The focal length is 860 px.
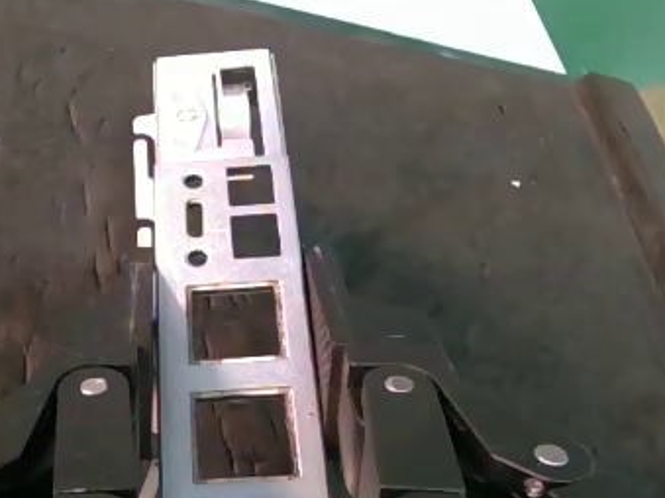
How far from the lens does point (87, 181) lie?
20.2 cm

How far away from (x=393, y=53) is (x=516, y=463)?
199 millimetres

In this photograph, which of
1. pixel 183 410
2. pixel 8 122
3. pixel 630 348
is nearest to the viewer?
pixel 183 410

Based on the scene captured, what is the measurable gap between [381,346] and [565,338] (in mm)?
146

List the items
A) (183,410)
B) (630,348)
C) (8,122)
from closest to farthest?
(183,410)
(8,122)
(630,348)

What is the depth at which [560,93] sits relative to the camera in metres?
0.325

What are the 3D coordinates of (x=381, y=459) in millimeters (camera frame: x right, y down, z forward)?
(5, 25, 105)

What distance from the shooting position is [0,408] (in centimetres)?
11.0

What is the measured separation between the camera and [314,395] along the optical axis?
5.58 inches

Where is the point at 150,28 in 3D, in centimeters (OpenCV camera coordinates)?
(-5.1, -6.2, 23.6)

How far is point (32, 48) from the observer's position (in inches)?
8.33

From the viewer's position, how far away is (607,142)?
0.323 metres

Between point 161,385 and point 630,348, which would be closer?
point 161,385

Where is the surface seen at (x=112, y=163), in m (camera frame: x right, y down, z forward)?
(-0.055, -0.021, 0.208)

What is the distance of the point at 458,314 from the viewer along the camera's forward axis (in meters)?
0.246

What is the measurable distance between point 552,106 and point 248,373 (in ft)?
0.685

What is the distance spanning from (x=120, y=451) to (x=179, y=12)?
0.172 metres

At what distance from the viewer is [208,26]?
25.0 cm

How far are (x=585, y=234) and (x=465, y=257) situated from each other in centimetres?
5.4

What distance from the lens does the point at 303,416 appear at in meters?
0.139

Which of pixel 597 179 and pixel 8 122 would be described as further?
pixel 597 179

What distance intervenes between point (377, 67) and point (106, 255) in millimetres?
122
